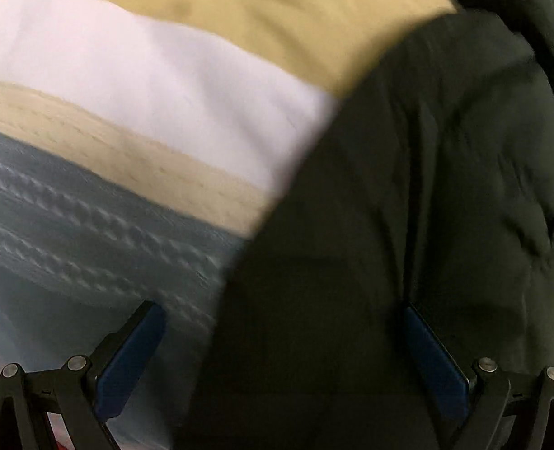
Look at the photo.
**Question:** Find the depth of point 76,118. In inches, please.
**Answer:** 2.9

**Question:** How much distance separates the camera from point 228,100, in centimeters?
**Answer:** 9.3

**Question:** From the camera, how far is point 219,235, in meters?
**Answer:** 0.098

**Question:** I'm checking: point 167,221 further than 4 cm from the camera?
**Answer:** Yes

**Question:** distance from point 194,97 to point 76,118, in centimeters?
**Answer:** 4.5

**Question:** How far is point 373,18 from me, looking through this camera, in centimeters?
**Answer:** 10.9

